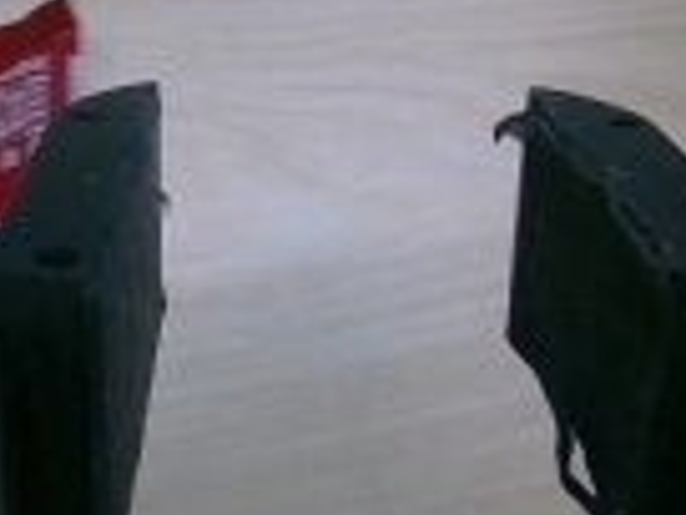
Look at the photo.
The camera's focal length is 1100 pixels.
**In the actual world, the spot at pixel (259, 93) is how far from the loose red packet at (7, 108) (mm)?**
About 44 mm

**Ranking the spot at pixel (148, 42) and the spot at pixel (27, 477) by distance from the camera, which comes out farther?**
The spot at pixel (148, 42)

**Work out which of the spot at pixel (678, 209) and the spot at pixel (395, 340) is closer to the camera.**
The spot at pixel (678, 209)

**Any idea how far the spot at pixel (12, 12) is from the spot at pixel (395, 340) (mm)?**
About 89 mm

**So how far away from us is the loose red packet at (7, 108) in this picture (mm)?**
About 172 mm

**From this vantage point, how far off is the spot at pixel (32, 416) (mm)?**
About 76 mm

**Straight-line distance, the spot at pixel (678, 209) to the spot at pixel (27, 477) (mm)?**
About 51 mm

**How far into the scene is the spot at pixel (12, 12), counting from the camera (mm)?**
About 189 mm

